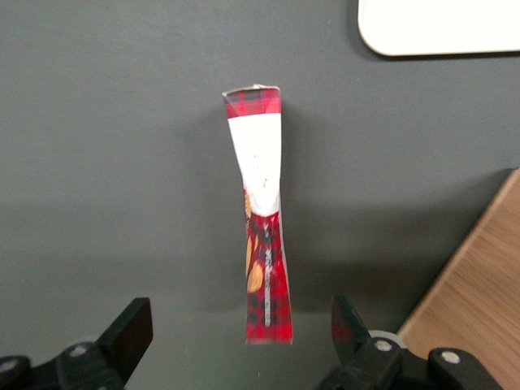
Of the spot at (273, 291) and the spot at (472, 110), the spot at (273, 291) is higher.
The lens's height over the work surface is 33 cm.
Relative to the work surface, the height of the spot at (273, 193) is 11 cm.
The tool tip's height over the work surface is 19 cm.
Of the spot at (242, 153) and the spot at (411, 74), the spot at (242, 153) is higher.
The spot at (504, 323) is 10 cm above the work surface.
